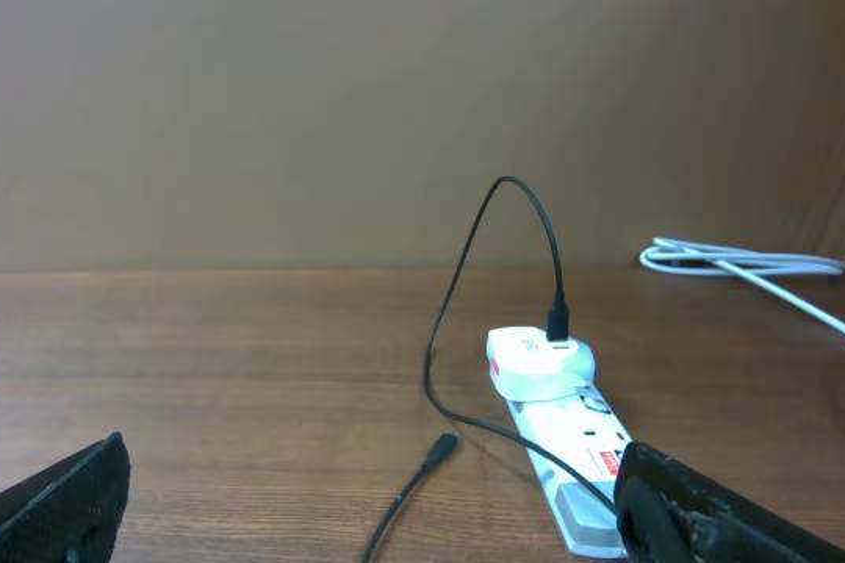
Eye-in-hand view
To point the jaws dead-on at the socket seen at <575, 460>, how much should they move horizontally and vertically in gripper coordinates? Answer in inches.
4.7 to the right / 6.0 down
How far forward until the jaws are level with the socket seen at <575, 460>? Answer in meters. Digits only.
0.160
